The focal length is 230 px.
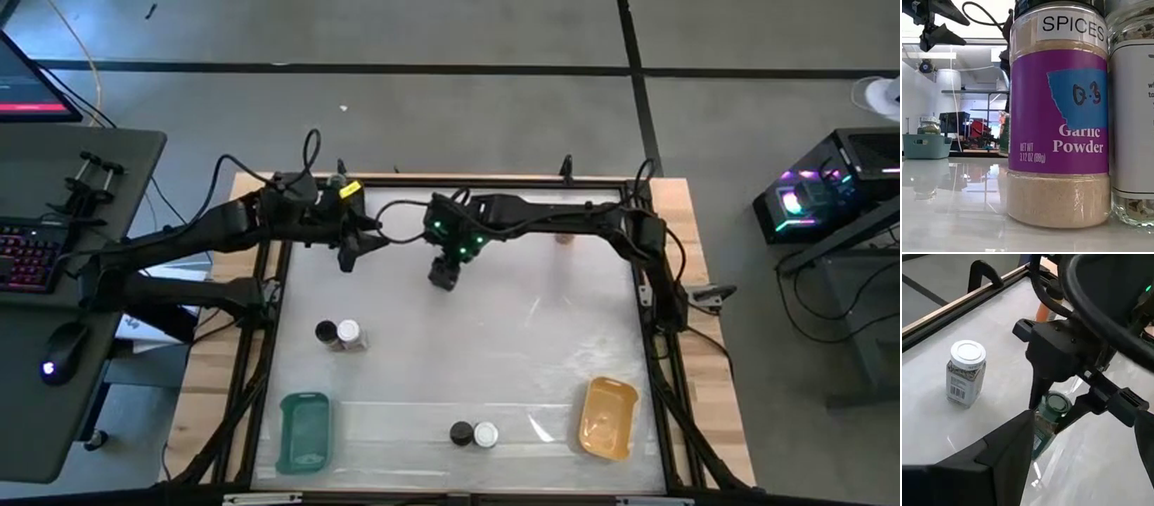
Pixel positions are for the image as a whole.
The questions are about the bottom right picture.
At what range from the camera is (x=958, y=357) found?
1.024 ft

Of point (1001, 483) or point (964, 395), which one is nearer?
point (1001, 483)

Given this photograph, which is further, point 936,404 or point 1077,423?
point 1077,423

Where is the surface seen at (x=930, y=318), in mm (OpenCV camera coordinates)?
(-183, -118, 473)

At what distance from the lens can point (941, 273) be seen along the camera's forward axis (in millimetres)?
2069

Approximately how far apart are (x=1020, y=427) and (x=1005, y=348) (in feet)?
1.381

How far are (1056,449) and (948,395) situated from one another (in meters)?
0.195

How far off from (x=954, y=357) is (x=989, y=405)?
12.2cm

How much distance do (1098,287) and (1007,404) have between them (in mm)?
299

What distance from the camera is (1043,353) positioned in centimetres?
20.1

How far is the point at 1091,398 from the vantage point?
0.767 feet

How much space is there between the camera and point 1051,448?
0.382 m

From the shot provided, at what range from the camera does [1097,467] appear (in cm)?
37.9

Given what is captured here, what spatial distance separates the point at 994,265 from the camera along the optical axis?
2402 mm

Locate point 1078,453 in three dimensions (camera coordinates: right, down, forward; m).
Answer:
(0.088, 0.130, 0.387)

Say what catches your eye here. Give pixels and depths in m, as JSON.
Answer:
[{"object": "white-lidded jar", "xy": [966, 371], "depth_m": 0.323}]

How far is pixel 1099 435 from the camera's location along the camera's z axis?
0.420 m

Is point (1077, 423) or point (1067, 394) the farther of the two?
point (1067, 394)
